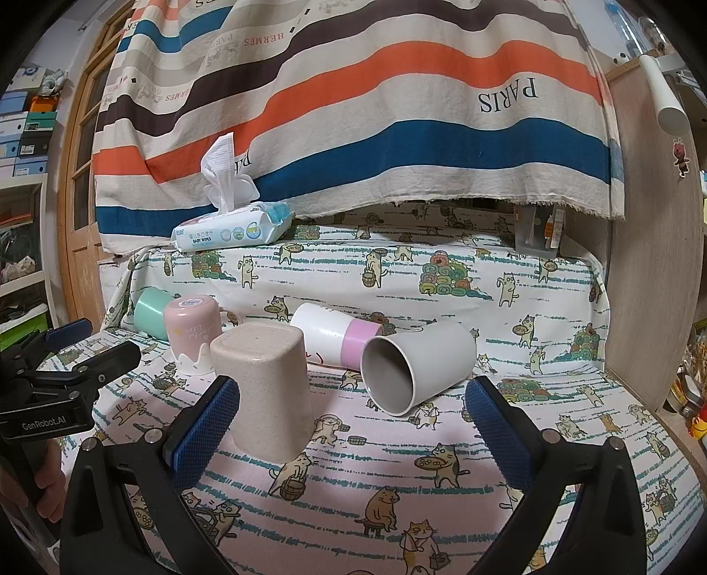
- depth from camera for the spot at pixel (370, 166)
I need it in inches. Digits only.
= 15.1
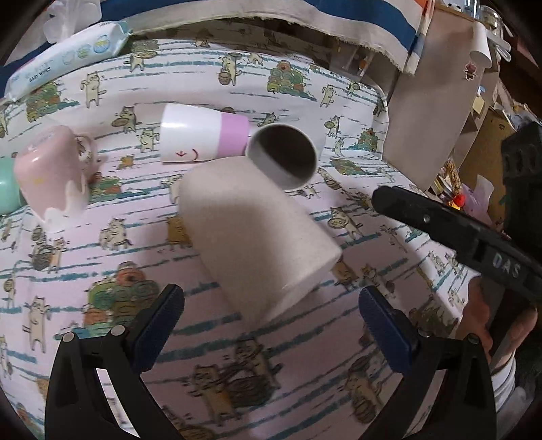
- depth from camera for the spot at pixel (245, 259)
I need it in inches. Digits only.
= 4.2
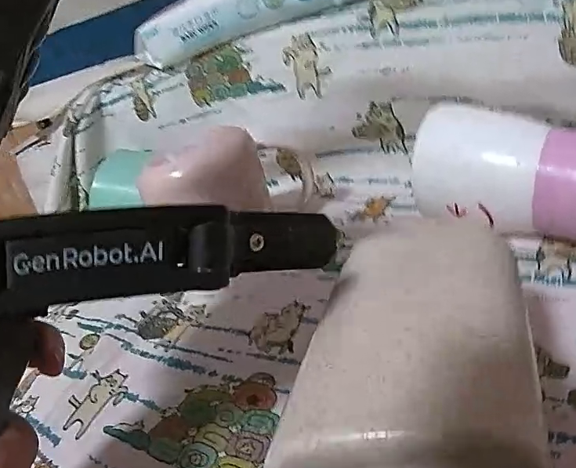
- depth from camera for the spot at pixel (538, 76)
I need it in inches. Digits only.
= 10.8
